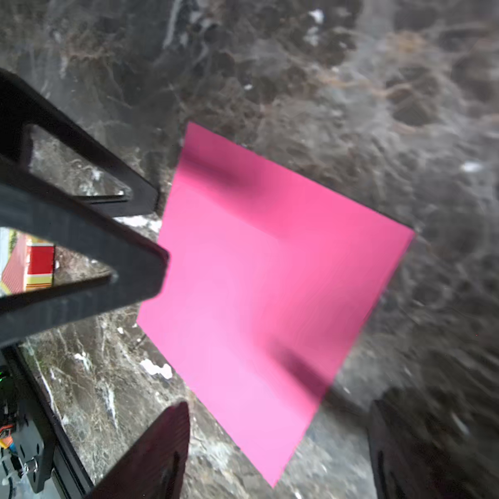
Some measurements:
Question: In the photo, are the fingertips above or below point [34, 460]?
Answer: above

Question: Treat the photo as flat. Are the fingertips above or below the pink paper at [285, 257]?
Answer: below

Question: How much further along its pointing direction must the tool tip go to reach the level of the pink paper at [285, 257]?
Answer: 4.1 cm

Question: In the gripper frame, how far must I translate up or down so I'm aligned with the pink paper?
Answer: up: 3.6 cm

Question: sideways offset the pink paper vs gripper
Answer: right: 0.3 cm

